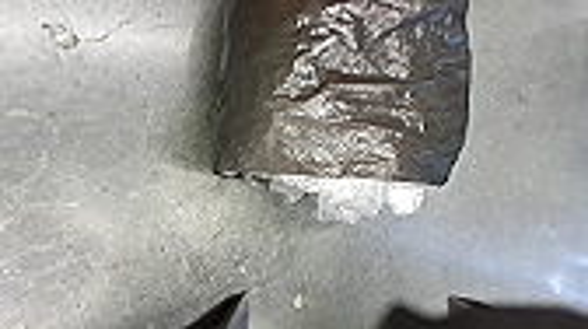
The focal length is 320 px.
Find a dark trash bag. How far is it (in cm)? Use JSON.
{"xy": [344, 71], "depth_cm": 29.1}
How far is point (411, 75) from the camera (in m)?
0.317
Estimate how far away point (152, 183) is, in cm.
36.2
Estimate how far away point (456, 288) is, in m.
0.744
